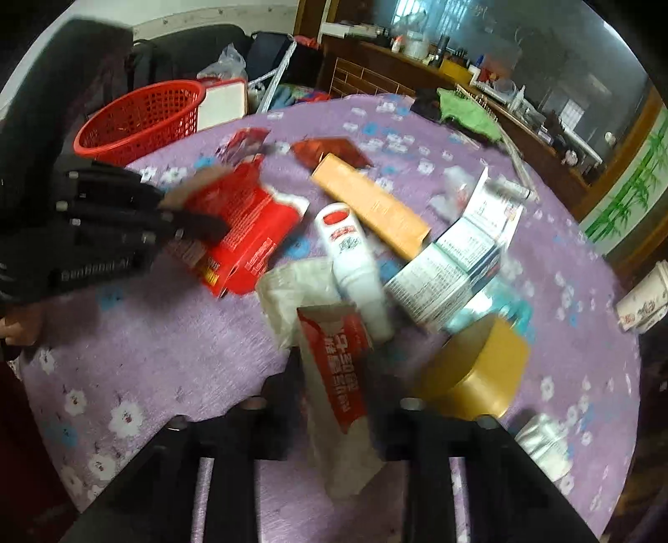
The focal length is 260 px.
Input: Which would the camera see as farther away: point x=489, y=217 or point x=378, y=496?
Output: point x=489, y=217
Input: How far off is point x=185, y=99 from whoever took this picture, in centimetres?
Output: 27.8
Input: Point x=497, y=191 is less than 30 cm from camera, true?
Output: yes
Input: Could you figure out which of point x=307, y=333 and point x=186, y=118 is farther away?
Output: point x=186, y=118
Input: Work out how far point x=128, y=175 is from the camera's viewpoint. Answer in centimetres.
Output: 11.5
